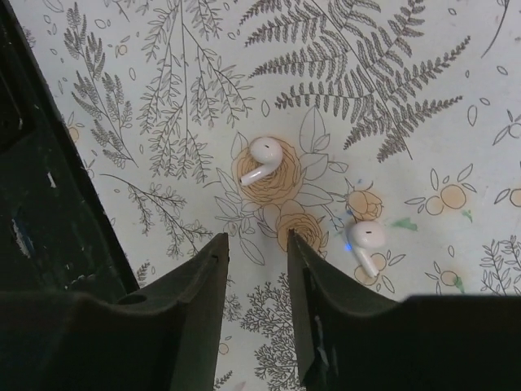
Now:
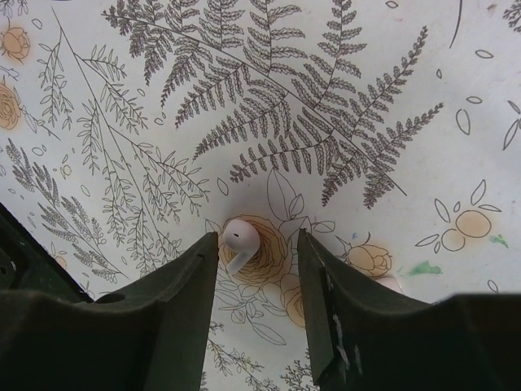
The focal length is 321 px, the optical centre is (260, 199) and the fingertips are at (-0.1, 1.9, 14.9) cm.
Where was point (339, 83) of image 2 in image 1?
[393, 56]
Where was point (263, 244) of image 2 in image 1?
[280, 167]
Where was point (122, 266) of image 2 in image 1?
[136, 154]
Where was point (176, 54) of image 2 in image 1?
out of view
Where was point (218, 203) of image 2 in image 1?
[255, 121]
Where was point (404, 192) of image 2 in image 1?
[411, 156]
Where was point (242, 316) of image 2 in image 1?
[234, 229]
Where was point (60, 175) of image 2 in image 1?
[113, 52]
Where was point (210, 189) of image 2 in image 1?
[253, 107]
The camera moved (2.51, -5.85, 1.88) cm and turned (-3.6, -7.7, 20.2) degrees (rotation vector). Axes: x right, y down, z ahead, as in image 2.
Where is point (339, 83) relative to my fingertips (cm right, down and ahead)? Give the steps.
Same point in image 1: (393, 56)
Lens distortion: small
With the camera's turn undone = (393, 56) rotated by (3.6, 7.7, -20.2) degrees = (383, -27)
Disparity in y = -27 − 83 = -110 px
Pixels from centre = -27 − 199 = -226 px
Depth = (focal length × move down − pixels from centre × move ahead) ÷ disparity = (321 × (-5.85) − (-226) × 1.88) ÷ (-110) = (-1877.85 − (-424.88)) ÷ (-110) = -1452.97 ÷ (-110) = 13.2 cm
Right of the camera = (x − centre x) × depth ÷ focal length = (339 − 260) × 13.2 ÷ 321 = 3.2 cm
Down from the camera = (y − centre y) × depth ÷ focal length = (83 − 199) × 13.2 ÷ 321 = -4.8 cm
From the fingertips = (right, down, depth) − fingertips = (3.2, -4.8, 13.2) − (-0.1, 1.9, 14.9) = (3.3, -6.7, -1.7) cm
Would closing now pinch that exact spot? no
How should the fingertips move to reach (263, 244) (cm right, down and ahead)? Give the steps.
Same point in image 1: (280, 167)
Lens distortion: small
With the camera's turn undone = (280, 167) rotated by (3.6, 7.7, -20.2) degrees = (307, 133)
Disparity in y = 133 − 244 = -111 px
Pixels from centre = 133 − 199 = -66 px
Depth = (focal length × move down − pixels from centre × move ahead) ÷ disparity = (321 × (-5.85) − (-66) × 1.88) ÷ (-111) = (-1877.85 − (-124.08)) ÷ (-111) = -1753.77 ÷ (-111) = 15.8 cm
Right of the camera = (x − centre x) × depth ÷ focal length = (263 − 260) × 15.8 ÷ 321 = 0.1 cm
Down from the camera = (y − centre y) × depth ÷ focal length = (244 − 199) × 15.8 ÷ 321 = 2.2 cm
From the fingertips = (right, down, depth) − fingertips = (0.1, 2.2, 15.8) − (-0.1, 1.9, 14.9) = (0.2, 0.3, 0.9) cm
Would closing now pinch that exact spot? yes
